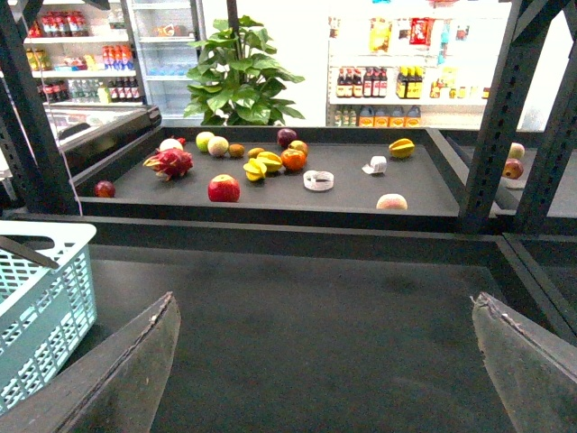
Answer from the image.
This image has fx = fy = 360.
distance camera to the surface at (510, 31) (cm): 61.1
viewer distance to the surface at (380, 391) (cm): 54.9
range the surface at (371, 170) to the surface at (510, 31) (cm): 69.8
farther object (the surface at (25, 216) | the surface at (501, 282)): surface at (25, 216)
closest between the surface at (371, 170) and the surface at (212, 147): surface at (371, 170)
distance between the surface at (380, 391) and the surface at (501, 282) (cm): 38.0
